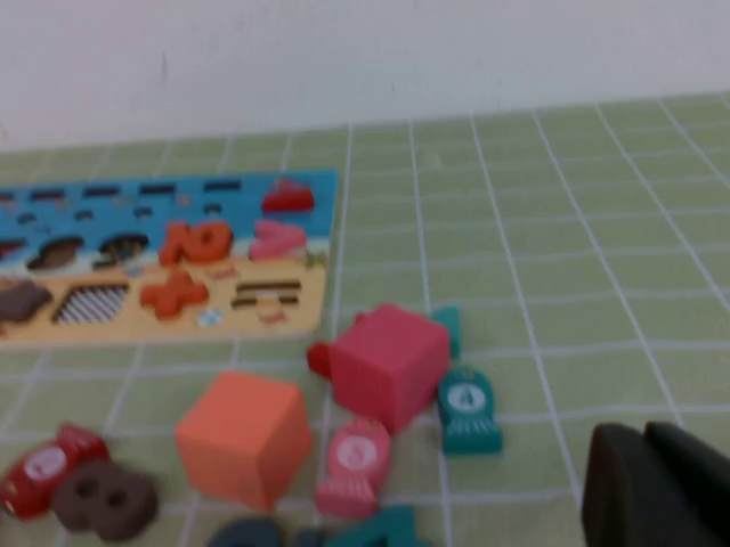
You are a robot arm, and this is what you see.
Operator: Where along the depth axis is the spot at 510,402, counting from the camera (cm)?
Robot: 31.3 cm.
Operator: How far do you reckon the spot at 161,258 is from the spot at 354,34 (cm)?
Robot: 25.1 cm.
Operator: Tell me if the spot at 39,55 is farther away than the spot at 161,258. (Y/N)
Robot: Y.
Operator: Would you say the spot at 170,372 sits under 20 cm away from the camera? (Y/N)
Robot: N.
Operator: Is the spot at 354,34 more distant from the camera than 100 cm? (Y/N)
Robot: N.
